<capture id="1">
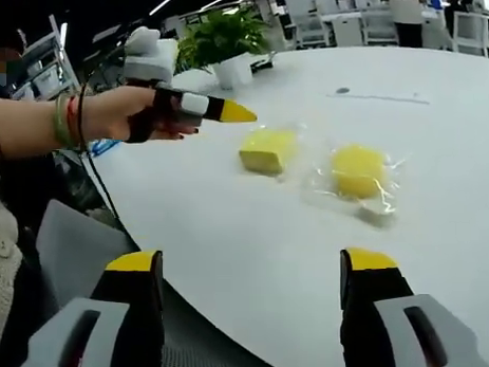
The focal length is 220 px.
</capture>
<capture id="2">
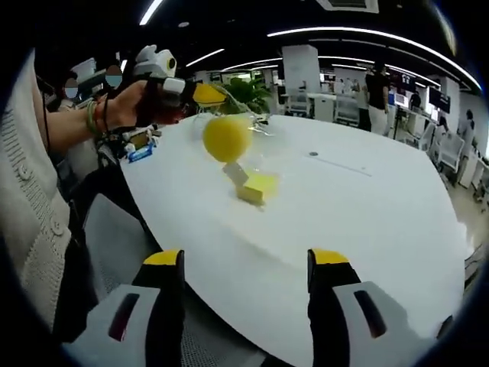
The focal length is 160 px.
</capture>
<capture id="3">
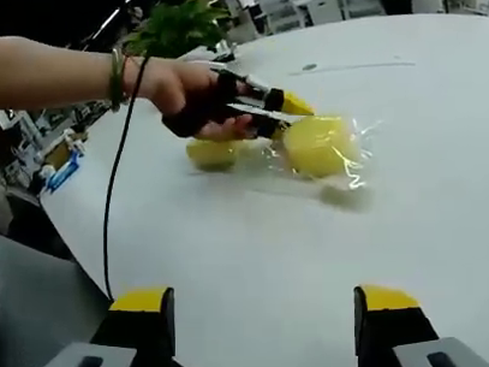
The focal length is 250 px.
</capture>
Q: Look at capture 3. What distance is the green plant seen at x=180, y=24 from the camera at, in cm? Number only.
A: 68.9
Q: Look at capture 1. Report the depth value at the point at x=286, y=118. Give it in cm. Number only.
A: 52.4
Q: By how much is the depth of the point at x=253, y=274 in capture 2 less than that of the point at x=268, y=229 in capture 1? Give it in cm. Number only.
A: 5.3
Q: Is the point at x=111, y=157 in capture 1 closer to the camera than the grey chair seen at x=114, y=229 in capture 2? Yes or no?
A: No.
